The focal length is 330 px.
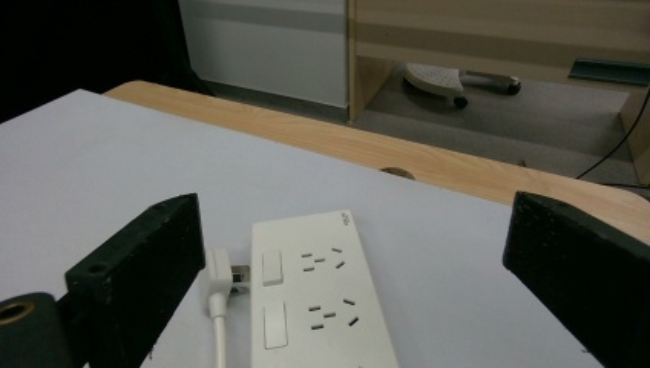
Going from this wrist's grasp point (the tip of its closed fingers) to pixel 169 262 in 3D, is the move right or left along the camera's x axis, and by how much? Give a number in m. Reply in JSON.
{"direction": "left", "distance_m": 0.045}

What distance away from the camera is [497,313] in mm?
236

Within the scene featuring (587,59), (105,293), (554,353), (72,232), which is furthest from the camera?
(587,59)

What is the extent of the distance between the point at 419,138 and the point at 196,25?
1.22m

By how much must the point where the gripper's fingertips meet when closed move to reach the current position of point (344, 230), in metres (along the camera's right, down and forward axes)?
(0.007, 0.031, 0.156)

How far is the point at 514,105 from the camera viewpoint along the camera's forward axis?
1.68 metres

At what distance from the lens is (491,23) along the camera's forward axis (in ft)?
3.84

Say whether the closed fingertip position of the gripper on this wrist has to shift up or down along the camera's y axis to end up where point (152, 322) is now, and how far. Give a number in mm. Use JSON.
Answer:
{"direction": "down", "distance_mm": 23}

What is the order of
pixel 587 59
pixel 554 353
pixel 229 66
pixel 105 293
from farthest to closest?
pixel 229 66 → pixel 587 59 → pixel 554 353 → pixel 105 293

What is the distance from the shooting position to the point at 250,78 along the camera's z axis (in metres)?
1.71

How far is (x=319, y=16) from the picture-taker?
138.4 centimetres

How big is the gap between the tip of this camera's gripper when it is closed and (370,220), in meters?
0.20

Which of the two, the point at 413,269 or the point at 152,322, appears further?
the point at 413,269

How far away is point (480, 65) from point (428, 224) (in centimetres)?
119.1

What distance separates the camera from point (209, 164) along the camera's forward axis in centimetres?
38.6

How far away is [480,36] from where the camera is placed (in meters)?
1.21

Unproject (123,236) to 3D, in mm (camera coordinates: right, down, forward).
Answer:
(-43, 11, 71)

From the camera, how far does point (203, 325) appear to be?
239 millimetres

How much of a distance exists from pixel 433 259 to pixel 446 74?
1.72 meters

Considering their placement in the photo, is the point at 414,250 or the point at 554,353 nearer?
the point at 554,353

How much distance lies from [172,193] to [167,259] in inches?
11.86

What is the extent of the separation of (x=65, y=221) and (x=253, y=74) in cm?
148.2

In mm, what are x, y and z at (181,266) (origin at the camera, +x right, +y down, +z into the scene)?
(-35, 20, 82)

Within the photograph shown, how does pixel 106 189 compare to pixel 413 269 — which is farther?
pixel 106 189

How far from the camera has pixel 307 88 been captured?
63.27 inches

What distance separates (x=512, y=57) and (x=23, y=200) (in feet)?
4.59

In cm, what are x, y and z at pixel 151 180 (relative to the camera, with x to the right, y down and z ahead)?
(-19.3, -0.4, 37.0)
